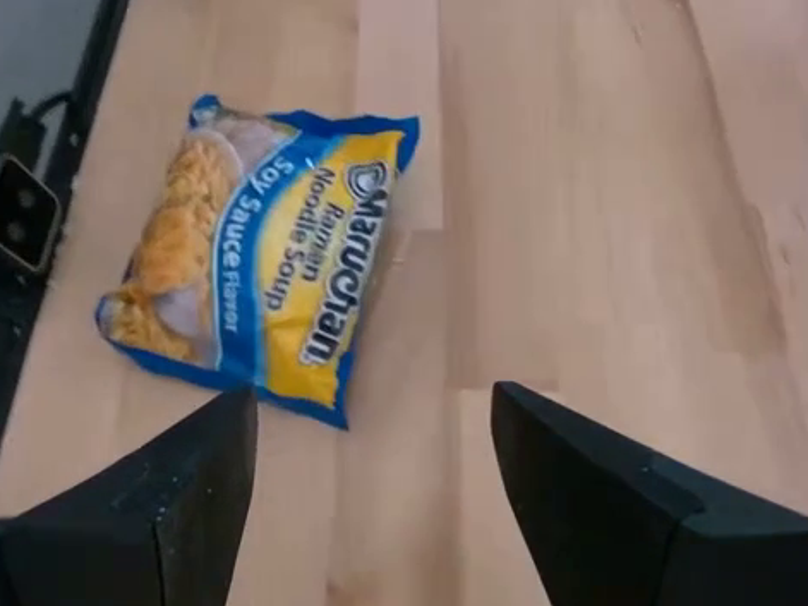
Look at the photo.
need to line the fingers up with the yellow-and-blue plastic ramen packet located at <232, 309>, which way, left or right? left
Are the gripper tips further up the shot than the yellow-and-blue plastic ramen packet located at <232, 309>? no
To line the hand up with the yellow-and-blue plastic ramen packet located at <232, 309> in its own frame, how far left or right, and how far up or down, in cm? 4.8 centimetres to the left, then 2.2 centimetres down
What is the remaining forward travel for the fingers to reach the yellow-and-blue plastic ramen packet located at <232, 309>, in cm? about 10.7 centimetres
